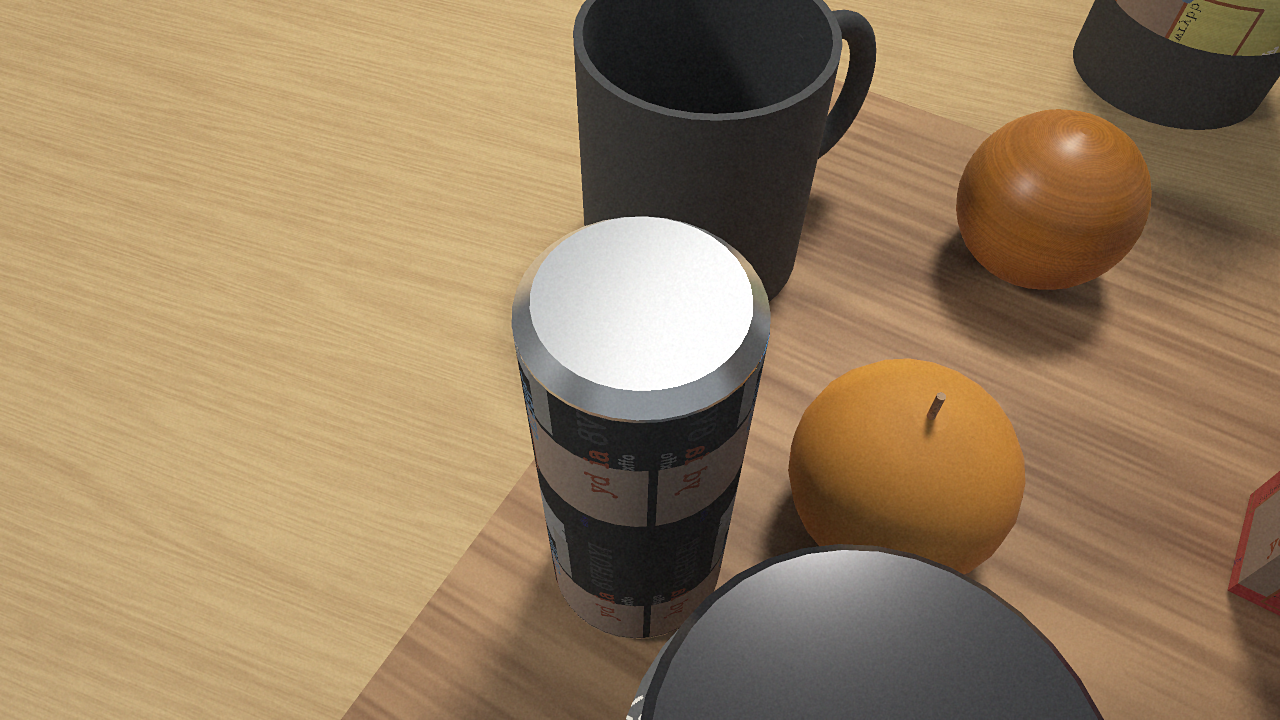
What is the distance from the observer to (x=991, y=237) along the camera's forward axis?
328mm

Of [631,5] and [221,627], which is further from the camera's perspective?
[631,5]

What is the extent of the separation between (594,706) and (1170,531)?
0.647ft

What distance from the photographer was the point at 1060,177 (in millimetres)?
309

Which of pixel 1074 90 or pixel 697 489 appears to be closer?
pixel 697 489

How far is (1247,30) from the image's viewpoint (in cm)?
37.3

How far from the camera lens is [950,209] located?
15.12 inches

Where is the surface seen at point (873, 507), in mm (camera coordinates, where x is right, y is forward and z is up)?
(64, 246, -40)

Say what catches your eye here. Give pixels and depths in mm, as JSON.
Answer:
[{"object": "mug", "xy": [723, 154], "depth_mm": 277}, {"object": "ball", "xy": [1053, 199], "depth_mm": 310}]

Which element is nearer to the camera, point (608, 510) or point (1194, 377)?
point (608, 510)

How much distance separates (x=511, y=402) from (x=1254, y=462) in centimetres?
26.1

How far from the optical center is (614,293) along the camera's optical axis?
18.2 centimetres

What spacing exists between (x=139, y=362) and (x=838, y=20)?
28.3cm

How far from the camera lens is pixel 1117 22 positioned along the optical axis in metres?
0.41

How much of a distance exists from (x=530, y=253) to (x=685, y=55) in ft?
0.32

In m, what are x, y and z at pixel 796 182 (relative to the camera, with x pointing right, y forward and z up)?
(0.053, 0.304, 0.060)

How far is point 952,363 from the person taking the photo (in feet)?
1.11

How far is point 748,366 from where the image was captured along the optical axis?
17.6cm
